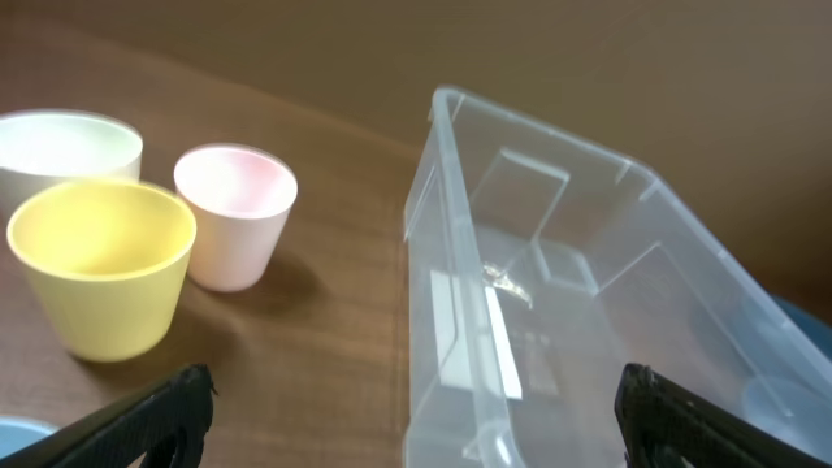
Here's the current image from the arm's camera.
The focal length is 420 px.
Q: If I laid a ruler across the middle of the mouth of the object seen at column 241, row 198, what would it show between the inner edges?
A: 71 mm
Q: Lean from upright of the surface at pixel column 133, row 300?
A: 6 degrees
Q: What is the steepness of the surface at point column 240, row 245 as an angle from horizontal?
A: 81 degrees
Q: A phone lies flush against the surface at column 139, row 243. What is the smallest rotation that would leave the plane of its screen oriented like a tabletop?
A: 84 degrees
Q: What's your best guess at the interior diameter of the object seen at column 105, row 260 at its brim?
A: 71 mm
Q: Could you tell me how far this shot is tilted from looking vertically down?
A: 55 degrees
